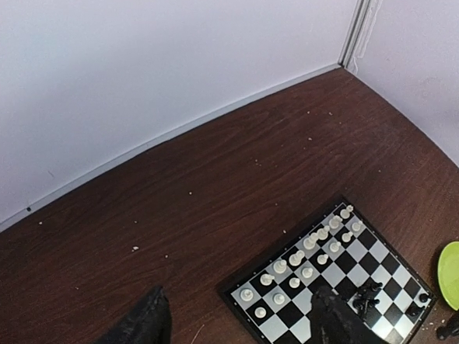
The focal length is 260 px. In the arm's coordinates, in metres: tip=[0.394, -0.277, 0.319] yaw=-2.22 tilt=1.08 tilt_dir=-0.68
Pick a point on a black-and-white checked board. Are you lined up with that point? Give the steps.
Black-and-white checked board: at (365, 258)
Spot straight below the gripper: (228, 328)
Gap right in the picture ≈ 0.226 m
Gap up in the picture ≈ 0.100 m
Picture right, in the arm's axes = (cos(yaw), sin(yaw)) = (cos(-2.22), sin(-2.22)) = (-0.605, -0.797)
Picture up, in the arm's axes = (-sin(yaw), cos(yaw)) = (0.797, -0.605)
Move = gap right * picture right + gap up * picture up = 0.226 * (-0.605, -0.797) + 0.100 * (0.797, -0.605) = (-0.057, -0.241) m
Goal = tip + move = (0.394, -0.277) + (-0.057, -0.241) = (0.337, -0.518) m
Length of the move = sqrt((-0.057)^2 + (-0.241)^2) = 0.248 m
Lined up (within 0.02 m)? 0.248 >= 0.02, so no
